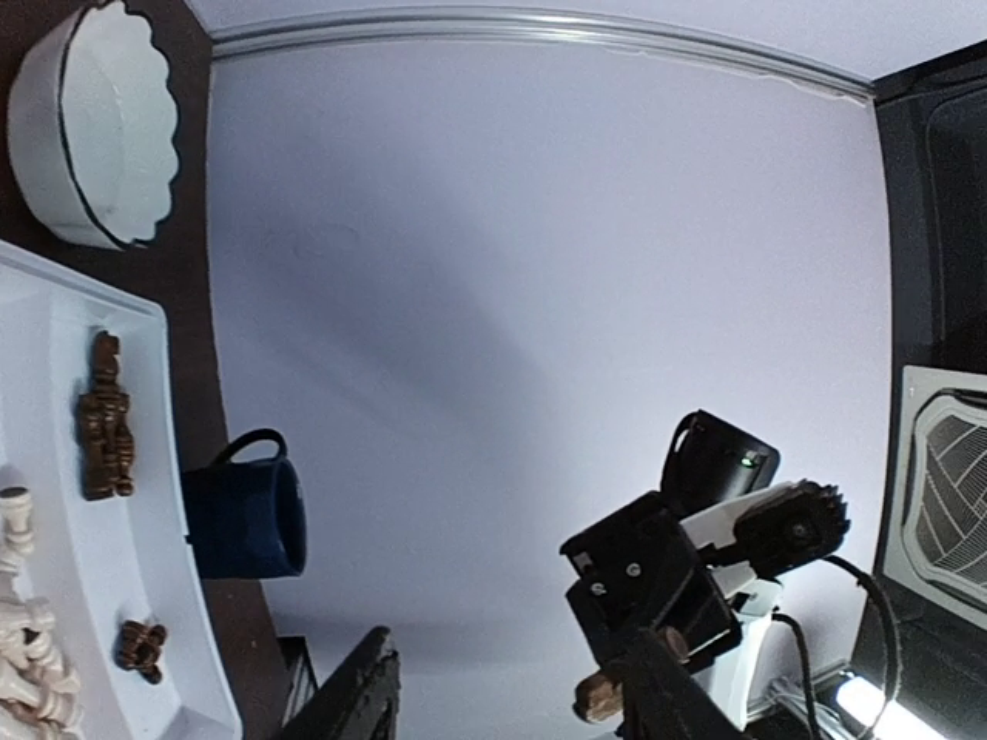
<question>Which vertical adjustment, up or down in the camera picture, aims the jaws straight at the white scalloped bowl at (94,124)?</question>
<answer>The answer is up.</answer>
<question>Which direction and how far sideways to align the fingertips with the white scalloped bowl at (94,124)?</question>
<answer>0.241 m left, approximately.</answer>
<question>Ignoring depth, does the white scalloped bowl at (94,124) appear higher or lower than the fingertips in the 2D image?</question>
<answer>The white scalloped bowl at (94,124) is higher in the 2D image.</answer>
